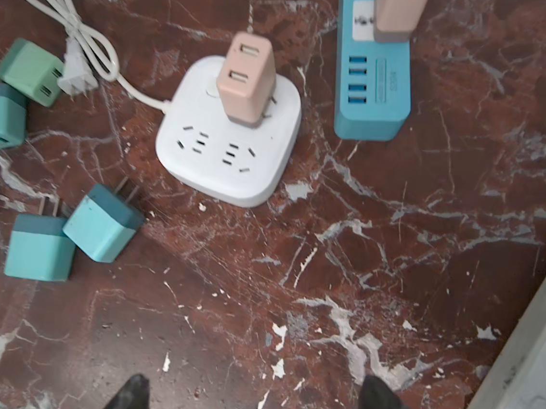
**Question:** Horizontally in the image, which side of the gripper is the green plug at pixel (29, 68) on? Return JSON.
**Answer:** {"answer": "left"}

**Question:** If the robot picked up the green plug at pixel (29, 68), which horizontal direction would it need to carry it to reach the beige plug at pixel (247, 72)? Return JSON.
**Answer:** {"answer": "right"}

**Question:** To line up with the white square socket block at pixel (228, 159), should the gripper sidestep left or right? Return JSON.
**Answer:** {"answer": "left"}

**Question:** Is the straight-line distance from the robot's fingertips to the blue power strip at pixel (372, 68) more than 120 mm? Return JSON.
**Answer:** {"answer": true}

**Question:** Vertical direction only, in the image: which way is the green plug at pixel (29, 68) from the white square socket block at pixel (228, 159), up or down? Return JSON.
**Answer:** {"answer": "up"}

